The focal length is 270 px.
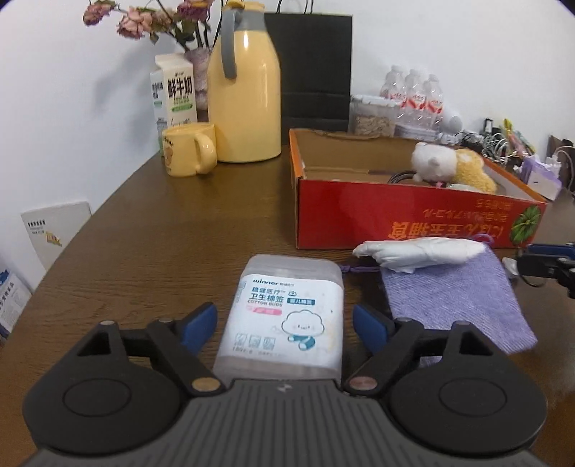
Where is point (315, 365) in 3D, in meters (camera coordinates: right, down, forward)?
(0.013, 0.053, 0.104)

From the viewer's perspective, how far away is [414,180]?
1.237 ft

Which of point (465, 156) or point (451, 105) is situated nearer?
point (465, 156)

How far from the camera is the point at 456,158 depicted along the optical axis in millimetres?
316

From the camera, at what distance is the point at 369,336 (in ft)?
0.375

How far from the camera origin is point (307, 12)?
51.1cm

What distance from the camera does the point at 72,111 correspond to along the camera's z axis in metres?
0.566

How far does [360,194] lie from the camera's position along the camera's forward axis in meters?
0.218

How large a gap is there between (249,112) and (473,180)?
1.231ft

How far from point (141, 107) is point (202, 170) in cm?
43.2

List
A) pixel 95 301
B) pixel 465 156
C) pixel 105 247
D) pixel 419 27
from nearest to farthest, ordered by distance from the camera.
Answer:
pixel 95 301, pixel 105 247, pixel 465 156, pixel 419 27

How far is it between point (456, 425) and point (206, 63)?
628mm

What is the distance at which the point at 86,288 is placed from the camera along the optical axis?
0.666 feet

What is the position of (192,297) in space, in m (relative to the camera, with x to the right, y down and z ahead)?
(-0.075, 0.046, 0.203)

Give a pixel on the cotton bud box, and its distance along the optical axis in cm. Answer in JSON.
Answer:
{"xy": [284, 316], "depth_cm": 12.2}

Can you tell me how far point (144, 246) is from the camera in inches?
10.26

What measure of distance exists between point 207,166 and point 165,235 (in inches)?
6.33

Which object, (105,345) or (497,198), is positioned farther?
(497,198)
